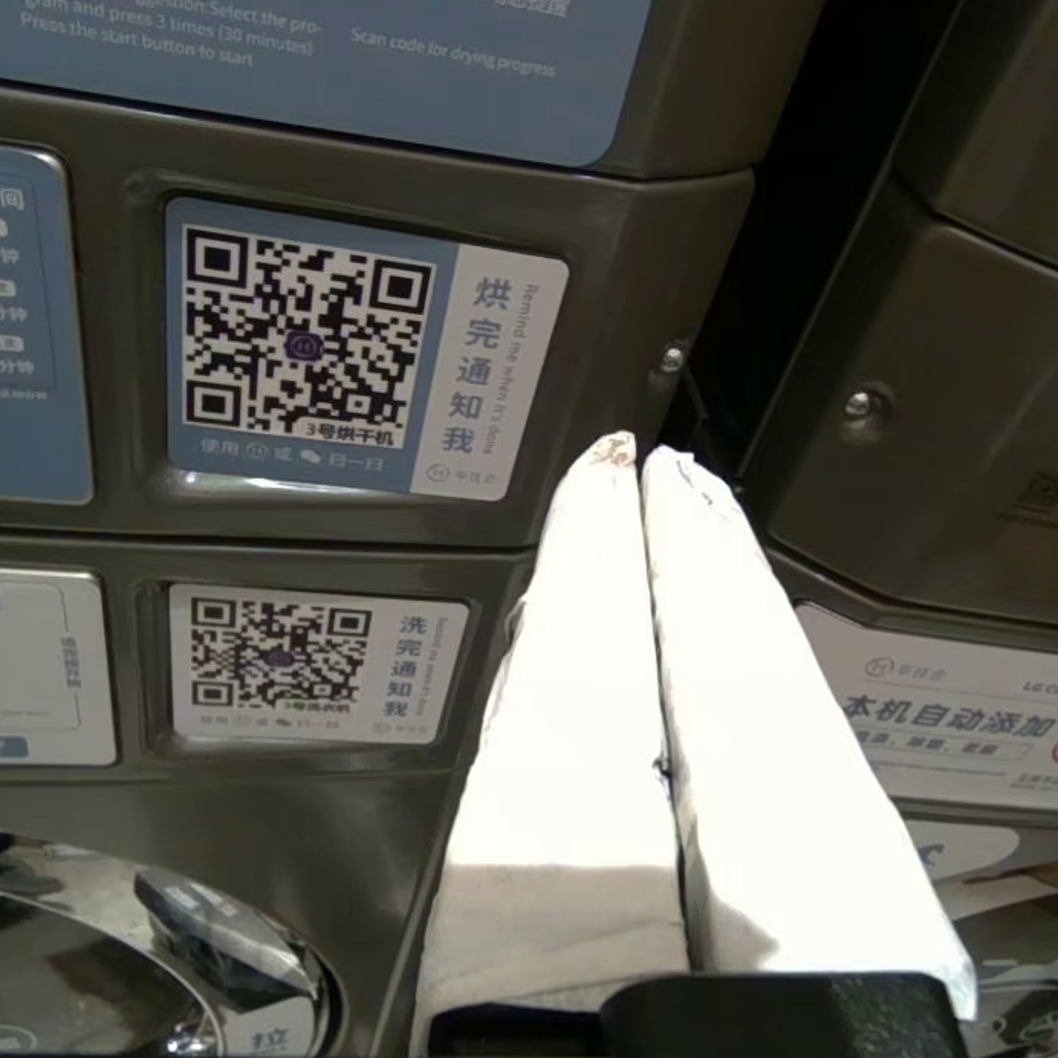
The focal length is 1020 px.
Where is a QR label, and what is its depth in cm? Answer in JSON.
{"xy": [305, 665], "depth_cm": 36.1}
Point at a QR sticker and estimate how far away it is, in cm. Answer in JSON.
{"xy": [305, 314], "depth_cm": 26.0}
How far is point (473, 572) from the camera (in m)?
0.339
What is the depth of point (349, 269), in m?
0.252
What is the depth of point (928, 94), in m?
0.278
